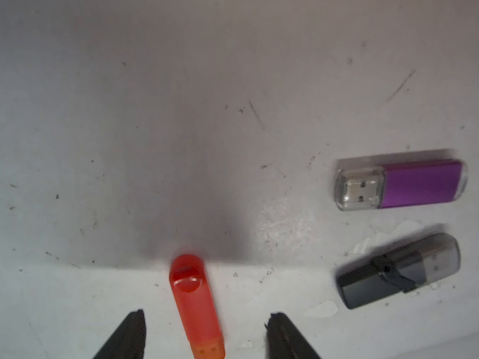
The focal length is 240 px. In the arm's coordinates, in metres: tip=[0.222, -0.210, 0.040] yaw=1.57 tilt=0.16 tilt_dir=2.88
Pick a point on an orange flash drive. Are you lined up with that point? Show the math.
Orange flash drive: pixel (195, 309)
Where the gripper would land: (209, 292)
Gap right in the picture: about -0.007 m
Gap up in the picture: about -0.008 m
Picture right, in the arm's axes = (cos(yaw), sin(yaw)) = (cos(1.57), sin(1.57)) = (0.001, 1.000)
Picture up, in the arm's axes = (-sin(yaw), cos(yaw)) = (-1.000, 0.001)
Move = gap right * picture right + gap up * picture up = -0.007 * (0.001, 1.000) + (-0.008) * (-1.000, 0.001) = (0.008, -0.007) m
Target = tip + move = (0.222, -0.210) + (0.008, -0.007) = (0.230, -0.217) m
Length of the move = sqrt(0.008^2 + (-0.007)^2) = 0.011 m
Lined up (within 0.02 m)? 0.011 < 0.02, so yes
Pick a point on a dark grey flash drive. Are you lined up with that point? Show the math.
Dark grey flash drive: pixel (397, 272)
Where the gripper would land: (209, 292)
Gap right in the picture: about 0.085 m
Gap up in the picture: about 0.011 m
Picture right, in the arm's axes = (cos(yaw), sin(yaw)) = (cos(1.57), sin(1.57)) = (0.001, 1.000)
Picture up, in the arm's axes = (-sin(yaw), cos(yaw)) = (-1.000, 0.001)
Move = gap right * picture right + gap up * picture up = 0.085 * (0.001, 1.000) + 0.011 * (-1.000, 0.001) = (-0.011, 0.085) m
Target = tip + move = (0.222, -0.210) + (-0.011, 0.085) = (0.211, -0.125) m
Length of the move = sqrt((-0.011)^2 + 0.085^2) = 0.086 m
Lined up (within 0.02 m)? 0.086 >= 0.02, so no
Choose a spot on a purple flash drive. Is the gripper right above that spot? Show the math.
Purple flash drive: pixel (408, 184)
Where the gripper would land: (209, 292)
Gap right in the picture: about 0.080 m
Gap up in the picture: about 0.050 m
Picture right, in the arm's axes = (cos(yaw), sin(yaw)) = (cos(1.57), sin(1.57)) = (0.001, 1.000)
Picture up, in the arm's axes = (-sin(yaw), cos(yaw)) = (-1.000, 0.001)
Move = gap right * picture right + gap up * picture up = 0.080 * (0.001, 1.000) + 0.050 * (-1.000, 0.001) = (-0.050, 0.080) m
Target = tip + move = (0.222, -0.210) + (-0.050, 0.080) = (0.172, -0.130) m
Length of the move = sqrt((-0.050)^2 + 0.080^2) = 0.094 m
Lined up (within 0.02 m)? 0.094 >= 0.02, so no
